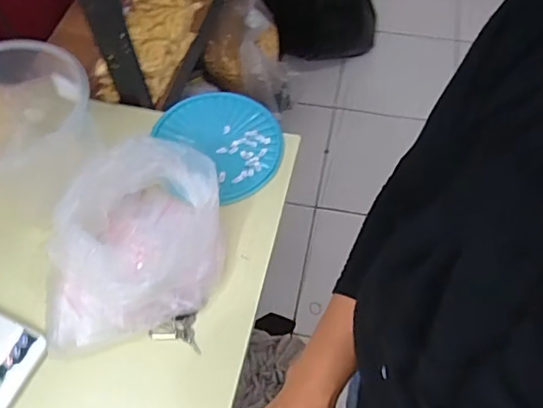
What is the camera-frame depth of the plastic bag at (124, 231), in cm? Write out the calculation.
Edges: (134, 138), (136, 336)
Actual span across the view ≈ 25.5 cm
Span in pixels = √((136 - 134)² + (336 - 138)²) = 198 px
Focal length ≈ 530 px
Depth = focal length × actual span / span in pixels = 530 × 25.5 / 198 = 68.3 cm
